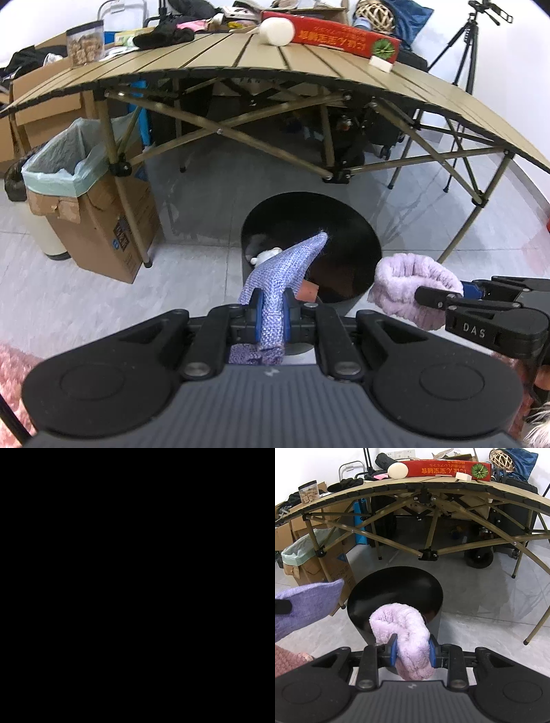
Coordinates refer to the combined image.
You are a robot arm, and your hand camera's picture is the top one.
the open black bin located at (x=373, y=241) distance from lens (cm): 40.2
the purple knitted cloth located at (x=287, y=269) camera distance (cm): 14.0
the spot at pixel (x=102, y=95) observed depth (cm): 29.2
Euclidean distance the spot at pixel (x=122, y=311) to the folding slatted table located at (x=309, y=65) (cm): 64.0
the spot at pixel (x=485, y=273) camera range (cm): 73.0
